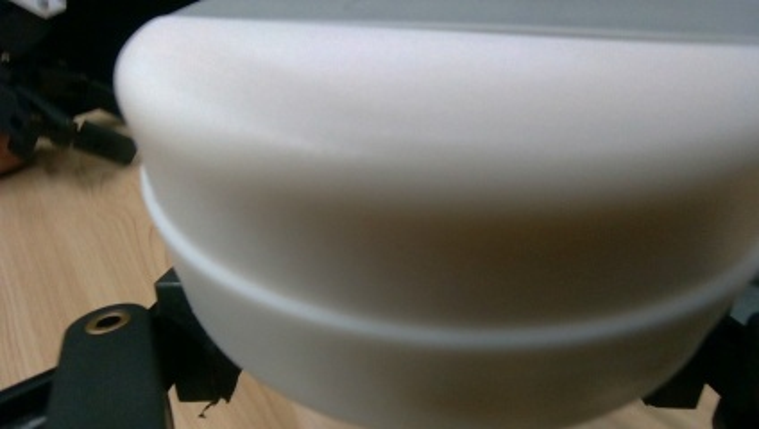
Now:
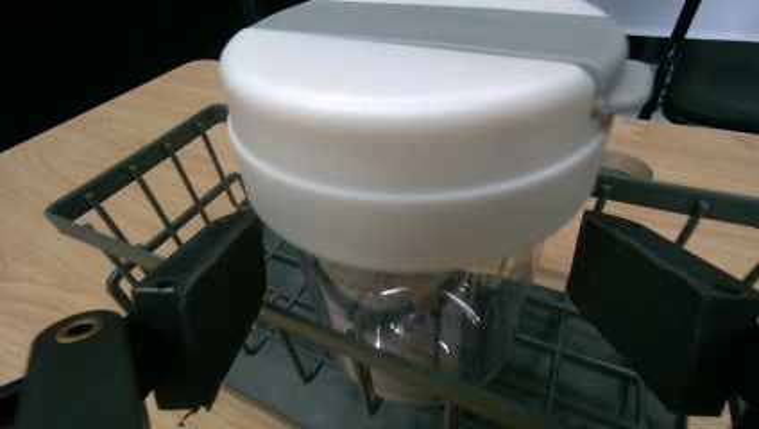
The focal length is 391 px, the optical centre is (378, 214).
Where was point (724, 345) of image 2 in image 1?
out of view
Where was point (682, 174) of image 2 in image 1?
out of view
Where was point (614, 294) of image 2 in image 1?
on the gripper
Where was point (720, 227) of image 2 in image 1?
out of view
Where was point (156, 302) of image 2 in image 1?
on the gripper
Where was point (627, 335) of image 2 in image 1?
on the gripper
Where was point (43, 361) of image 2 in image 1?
on the gripper
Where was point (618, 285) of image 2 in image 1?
on the gripper
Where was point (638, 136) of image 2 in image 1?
out of view
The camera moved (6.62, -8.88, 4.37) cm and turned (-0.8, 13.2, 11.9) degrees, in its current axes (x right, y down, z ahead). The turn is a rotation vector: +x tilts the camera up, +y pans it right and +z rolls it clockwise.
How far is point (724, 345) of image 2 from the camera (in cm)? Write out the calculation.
Same point in image 1: out of view, so can't triangulate
Depth ≈ 6.2 cm
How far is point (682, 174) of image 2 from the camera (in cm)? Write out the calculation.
Same point in image 1: out of view, so can't triangulate
Depth ≈ 28.5 cm
